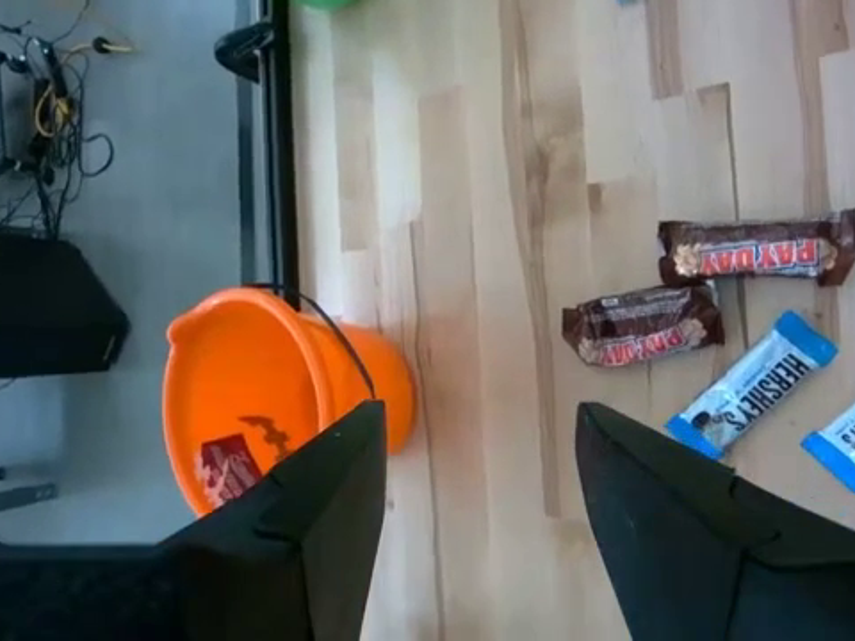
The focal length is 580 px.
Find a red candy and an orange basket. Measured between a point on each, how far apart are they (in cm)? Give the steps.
Red candy: at (227, 470), depth ≈ 42.9 cm
Orange basket: at (284, 392), depth ≈ 48.4 cm
Gap across the image ≈ 6.0 cm
Depth gap = 48.4 − 42.9 = 5.5 cm
Total distance = √(gap across the image² + depth gap²) = √(6.0² + 5.5²) = 8.1 cm
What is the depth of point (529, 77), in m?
0.40
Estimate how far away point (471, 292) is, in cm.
43.0
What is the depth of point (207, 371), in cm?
43.2
